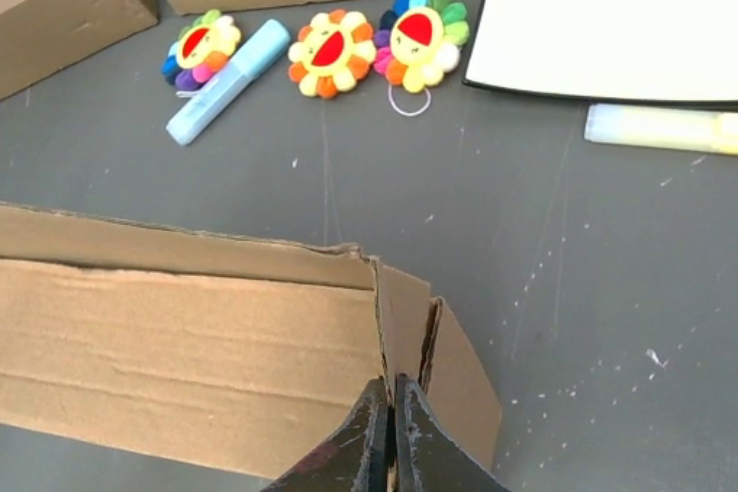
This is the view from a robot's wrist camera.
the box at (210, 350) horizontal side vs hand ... Left
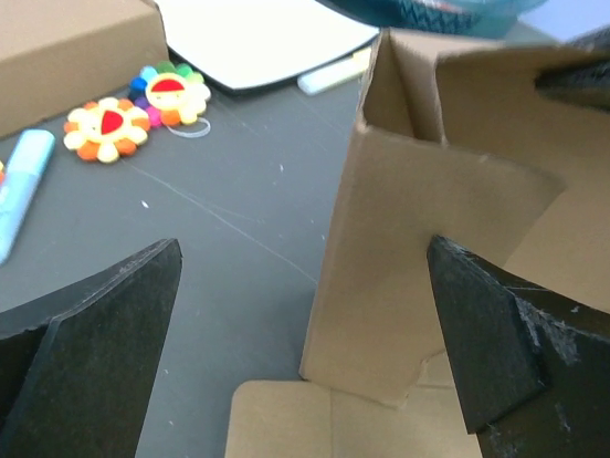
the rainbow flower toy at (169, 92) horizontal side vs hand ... Left
